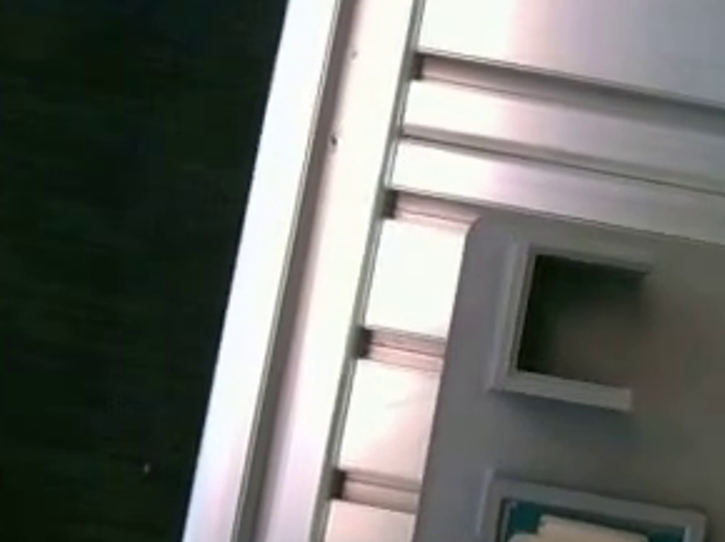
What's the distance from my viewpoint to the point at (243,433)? About 28.2 cm.
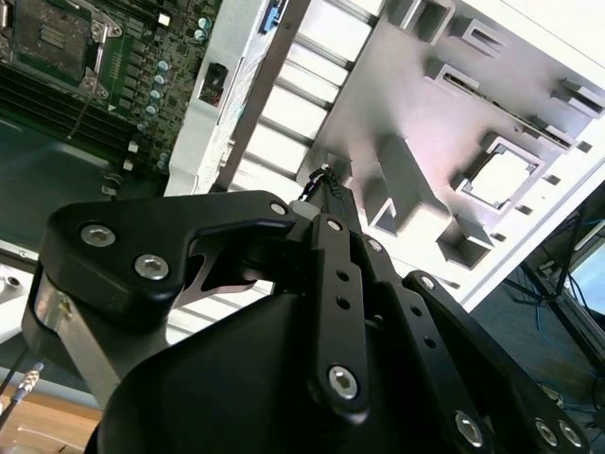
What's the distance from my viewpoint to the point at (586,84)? About 32.5 cm.
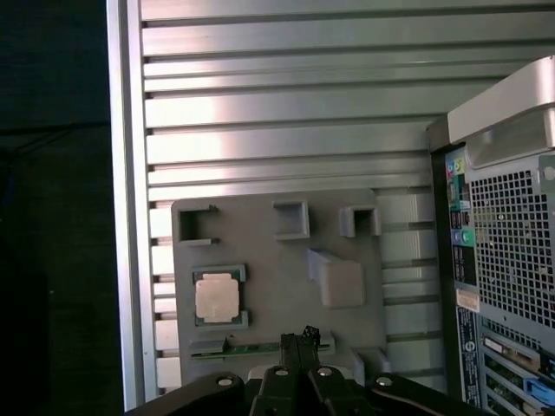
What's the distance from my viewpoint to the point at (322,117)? About 37.4 cm.
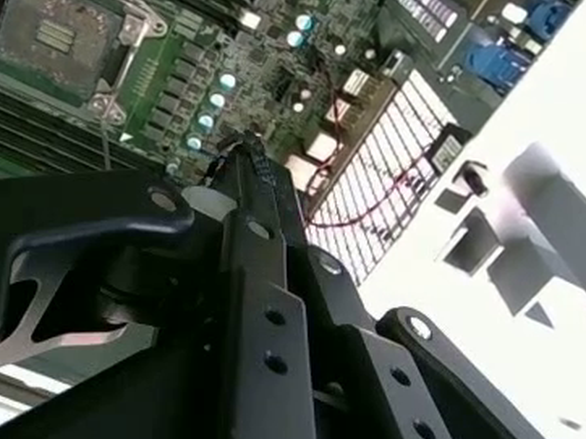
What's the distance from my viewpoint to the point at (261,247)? About 12.1 cm.
